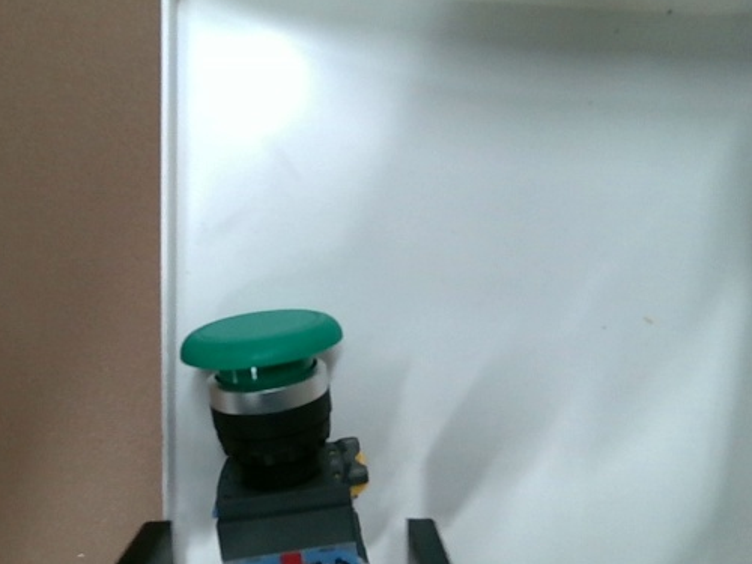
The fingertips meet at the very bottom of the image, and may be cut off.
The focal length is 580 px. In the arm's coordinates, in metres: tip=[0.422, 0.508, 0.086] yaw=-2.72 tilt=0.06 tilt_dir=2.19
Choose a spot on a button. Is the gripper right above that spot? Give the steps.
Button: at (280, 466)
Going straight down, the gripper lands at: (288, 543)
Offset right in the picture ~ -0.002 m
Offset up in the picture ~ 0.023 m
Picture right, in the arm's axes = (cos(yaw), sin(yaw)) = (cos(-2.72), sin(-2.72)) = (-0.912, -0.409)
Picture up, in the arm's axes = (-sin(yaw), cos(yaw)) = (0.409, -0.912)
Move = offset right * picture right + offset up * picture up = -0.002 * (-0.912, -0.409) + 0.023 * (0.409, -0.912) = (0.011, -0.020) m
Goal = tip + move = (0.422, 0.508) + (0.011, -0.020) = (0.433, 0.488) m
Length of the move = sqrt(0.011**2 + (-0.020)**2) = 0.023 m
Lined up (within 0.02 m)? 0.023 >= 0.02, so no
